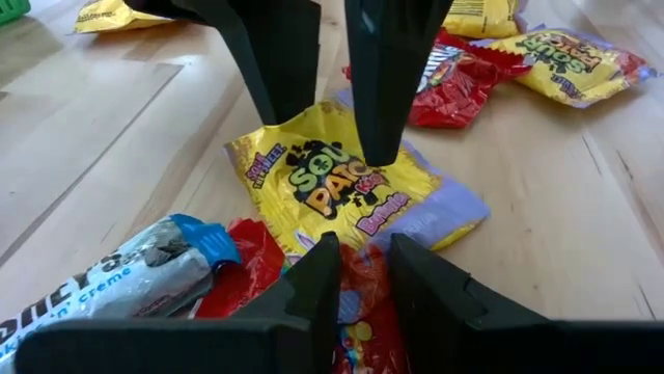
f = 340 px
(1) Do I correct left or right to get aligned with the blue-and-silver bar located at (115, 274)?
Solution: left
